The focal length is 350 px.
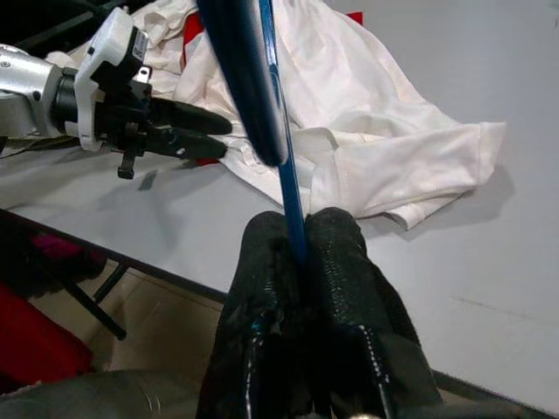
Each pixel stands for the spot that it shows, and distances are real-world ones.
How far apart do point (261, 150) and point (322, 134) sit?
0.705 ft

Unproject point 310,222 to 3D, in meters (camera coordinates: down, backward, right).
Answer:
(0.004, -0.085, 0.007)

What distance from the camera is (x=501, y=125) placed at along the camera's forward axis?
22.5 cm

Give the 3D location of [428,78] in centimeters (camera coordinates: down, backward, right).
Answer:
(-12.9, -35.3, 15.0)

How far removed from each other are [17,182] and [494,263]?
0.453 m

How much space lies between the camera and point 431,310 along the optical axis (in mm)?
178

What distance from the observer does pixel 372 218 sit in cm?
22.6

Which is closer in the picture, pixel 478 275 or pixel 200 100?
pixel 478 275

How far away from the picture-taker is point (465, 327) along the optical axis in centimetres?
17.0

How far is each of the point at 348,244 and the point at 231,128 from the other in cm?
29.5

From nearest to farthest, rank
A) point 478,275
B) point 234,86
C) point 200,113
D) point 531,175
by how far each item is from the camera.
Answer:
point 234,86 → point 478,275 → point 531,175 → point 200,113

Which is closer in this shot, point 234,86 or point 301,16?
point 234,86

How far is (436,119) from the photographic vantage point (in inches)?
11.11

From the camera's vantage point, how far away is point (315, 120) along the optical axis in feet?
0.951

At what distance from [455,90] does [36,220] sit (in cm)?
41.5

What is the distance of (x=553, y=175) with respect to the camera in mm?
238

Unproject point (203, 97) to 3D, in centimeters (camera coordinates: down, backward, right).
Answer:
(-11.4, -36.7, -8.0)

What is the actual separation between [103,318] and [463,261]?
0.982 m

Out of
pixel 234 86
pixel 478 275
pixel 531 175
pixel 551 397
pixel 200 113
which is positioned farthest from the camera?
pixel 200 113

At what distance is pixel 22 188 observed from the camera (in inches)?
14.65

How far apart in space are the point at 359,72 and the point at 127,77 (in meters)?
0.214

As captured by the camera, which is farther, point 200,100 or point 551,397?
point 200,100

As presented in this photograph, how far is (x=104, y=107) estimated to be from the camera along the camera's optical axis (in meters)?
0.276
